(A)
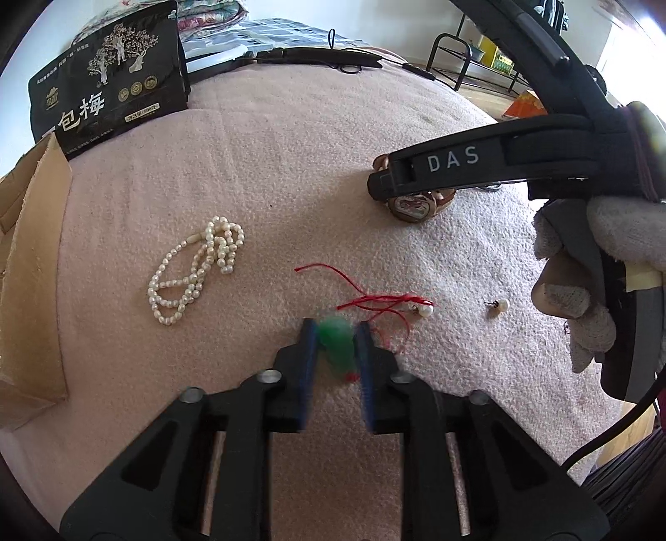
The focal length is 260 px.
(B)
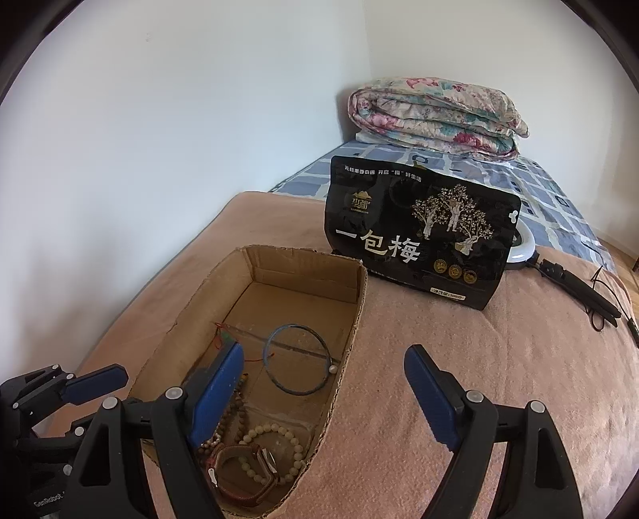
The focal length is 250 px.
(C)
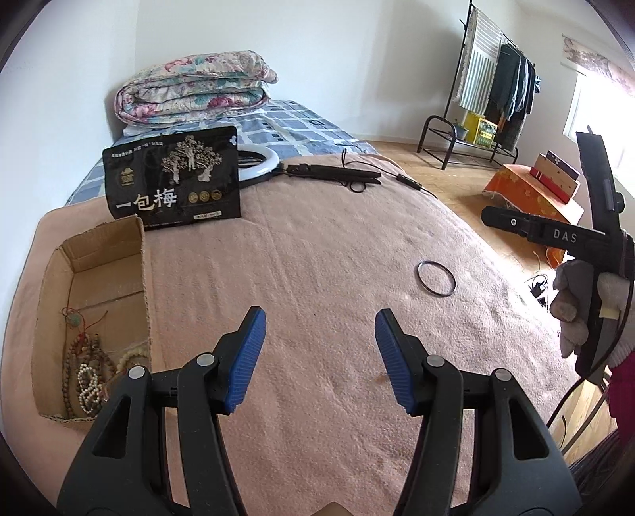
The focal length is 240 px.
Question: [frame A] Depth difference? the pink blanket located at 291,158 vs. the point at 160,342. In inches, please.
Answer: 3.1 inches

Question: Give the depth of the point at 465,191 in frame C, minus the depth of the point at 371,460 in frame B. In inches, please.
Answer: 50.1 inches

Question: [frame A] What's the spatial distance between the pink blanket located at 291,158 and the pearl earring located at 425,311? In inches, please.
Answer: 5.7 inches

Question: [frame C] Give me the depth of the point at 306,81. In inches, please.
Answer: 53.4 inches

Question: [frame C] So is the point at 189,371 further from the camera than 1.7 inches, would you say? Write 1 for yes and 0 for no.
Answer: 1

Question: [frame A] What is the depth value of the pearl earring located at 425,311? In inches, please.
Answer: 5.2 inches

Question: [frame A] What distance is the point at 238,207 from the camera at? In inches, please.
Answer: 6.1 inches

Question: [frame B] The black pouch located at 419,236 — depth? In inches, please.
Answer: 10.6 inches

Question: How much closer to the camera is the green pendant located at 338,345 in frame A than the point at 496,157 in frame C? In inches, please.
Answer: 87.3 inches

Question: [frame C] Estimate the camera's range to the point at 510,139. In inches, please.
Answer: 66.0 inches

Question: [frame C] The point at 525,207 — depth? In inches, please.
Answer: 45.2 inches

